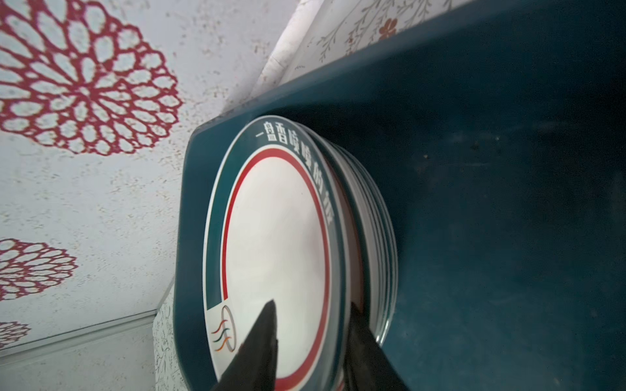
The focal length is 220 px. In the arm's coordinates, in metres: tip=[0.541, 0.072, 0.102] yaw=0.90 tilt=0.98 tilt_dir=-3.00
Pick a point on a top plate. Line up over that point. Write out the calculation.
Top plate: pixel (277, 237)
Spot straight below the gripper: (393, 281)
Error right in the image ~ -0.055 m
Error up in the image ~ 0.028 m
Image right, in the arm's axes = (cos(yaw), sin(yaw)) = (cos(0.90), sin(0.90)) = (0.622, 0.783)
Image up, in the arm's axes = (-sin(yaw), cos(yaw)) = (-0.783, 0.622)
Move = error right * image right + error up * image up = -0.055 * (0.622, 0.783) + 0.028 * (-0.783, 0.622) = (-0.056, -0.026) m
Target = tip + move = (0.541, 0.072) + (-0.056, -0.026) = (0.485, 0.046) m
Distance to move = sqrt((-0.056)**2 + (-0.026)**2) = 0.062 m
Lined up already (within 0.02 m)? 0.062 >= 0.02, so no
